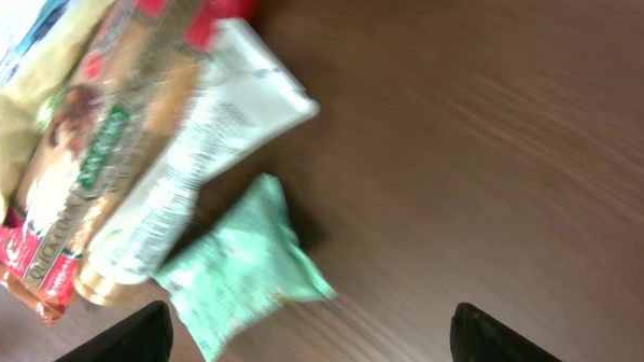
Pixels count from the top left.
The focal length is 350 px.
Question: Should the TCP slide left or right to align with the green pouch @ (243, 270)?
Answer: Left

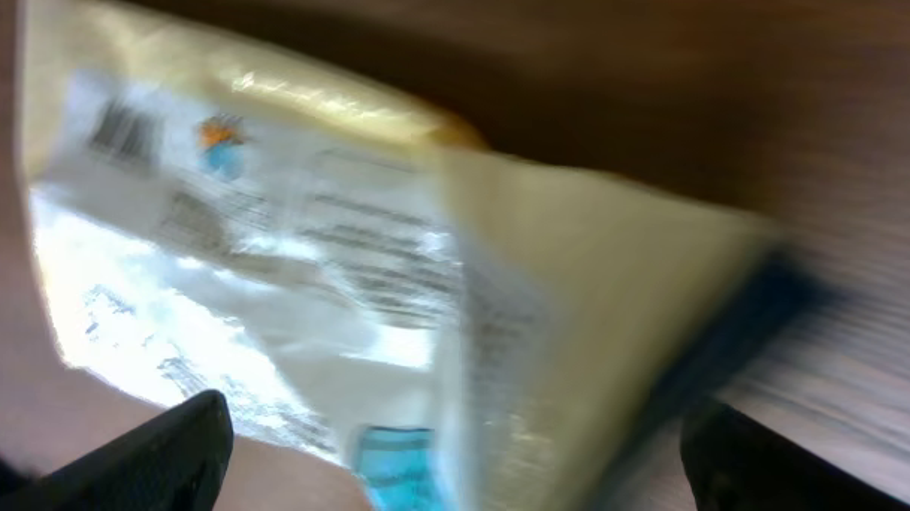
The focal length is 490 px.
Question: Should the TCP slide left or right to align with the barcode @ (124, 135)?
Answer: Left

